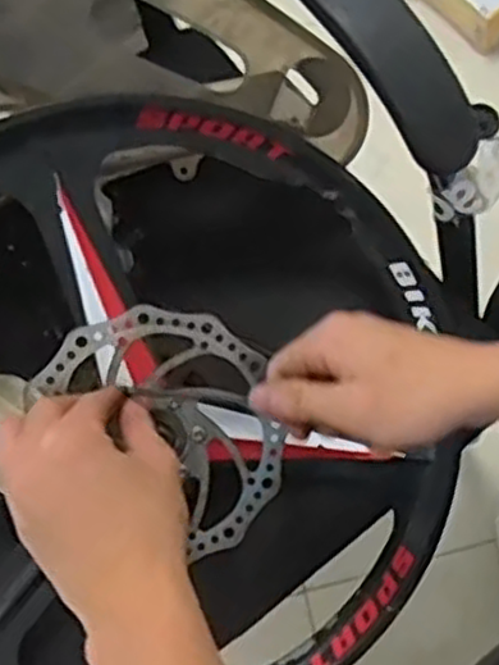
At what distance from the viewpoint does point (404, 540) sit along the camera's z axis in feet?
1.950

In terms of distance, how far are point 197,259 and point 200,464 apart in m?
0.200

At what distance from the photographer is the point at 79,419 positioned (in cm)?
43.0

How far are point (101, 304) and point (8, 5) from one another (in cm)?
19.6

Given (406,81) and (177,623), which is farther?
(406,81)

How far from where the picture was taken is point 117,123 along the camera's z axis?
551 millimetres

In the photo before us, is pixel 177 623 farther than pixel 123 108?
No

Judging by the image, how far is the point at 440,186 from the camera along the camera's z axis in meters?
0.541

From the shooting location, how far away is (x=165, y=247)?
67.4 centimetres

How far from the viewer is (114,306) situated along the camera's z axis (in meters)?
0.556

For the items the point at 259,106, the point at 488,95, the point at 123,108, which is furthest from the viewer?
the point at 488,95

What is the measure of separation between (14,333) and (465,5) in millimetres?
868

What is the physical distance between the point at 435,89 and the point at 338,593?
0.667m

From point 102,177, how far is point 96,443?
0.237m

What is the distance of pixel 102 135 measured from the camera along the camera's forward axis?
553 millimetres

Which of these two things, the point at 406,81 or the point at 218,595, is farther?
the point at 218,595

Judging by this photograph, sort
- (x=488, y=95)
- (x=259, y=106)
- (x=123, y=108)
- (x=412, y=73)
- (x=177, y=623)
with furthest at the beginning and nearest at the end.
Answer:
1. (x=488, y=95)
2. (x=259, y=106)
3. (x=123, y=108)
4. (x=412, y=73)
5. (x=177, y=623)

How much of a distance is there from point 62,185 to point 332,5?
196 millimetres

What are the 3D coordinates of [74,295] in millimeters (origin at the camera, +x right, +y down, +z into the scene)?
(-108, -23, 556)

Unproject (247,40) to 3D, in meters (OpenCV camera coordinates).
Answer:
(0.000, -0.201, 0.599)

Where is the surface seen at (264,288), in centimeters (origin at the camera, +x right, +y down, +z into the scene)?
(1.2, -3.3, 65.3)

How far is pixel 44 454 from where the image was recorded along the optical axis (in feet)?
1.342

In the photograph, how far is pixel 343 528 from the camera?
23.91 inches
